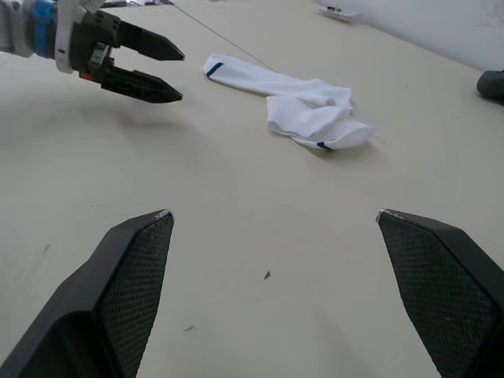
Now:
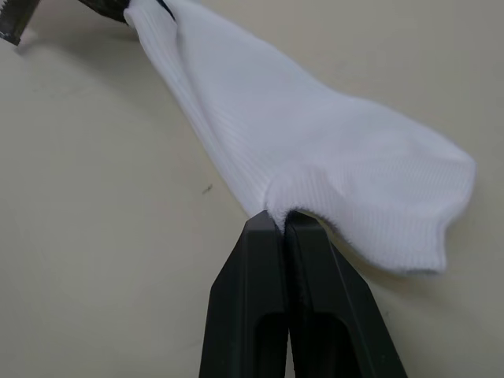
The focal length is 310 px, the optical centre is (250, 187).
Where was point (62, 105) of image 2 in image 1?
[104, 212]
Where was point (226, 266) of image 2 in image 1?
on the gripper
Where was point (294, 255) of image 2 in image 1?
on the gripper
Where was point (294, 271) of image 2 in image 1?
on the gripper
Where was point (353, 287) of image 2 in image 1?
on the gripper
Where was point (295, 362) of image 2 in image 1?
on the gripper
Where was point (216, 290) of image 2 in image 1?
on the gripper
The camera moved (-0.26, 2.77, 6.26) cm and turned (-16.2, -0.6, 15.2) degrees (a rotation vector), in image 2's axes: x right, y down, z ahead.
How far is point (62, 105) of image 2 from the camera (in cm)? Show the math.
In image 1: (104, 212)
Lens distortion: small
Corrected for the turn = (104, 212) rotated by (16.2, 0.6, -15.2) degrees = (108, 162)
Disparity in y = 162 − 105 = 57 px
Pixels from centre = 162 − 187 = -25 px
Depth = (focal length × move down − pixels from centre × move ahead) ÷ disparity = (310 × 2.77 − (-25) × 6.26) ÷ 57 = (858.7 − (-156.5)) ÷ 57 = 1015.2 ÷ 57 = 17.8 cm
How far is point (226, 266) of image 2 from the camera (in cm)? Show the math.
In image 1: it moves with the camera, so can't triangulate
Depth by eye ≈ 7.0 cm
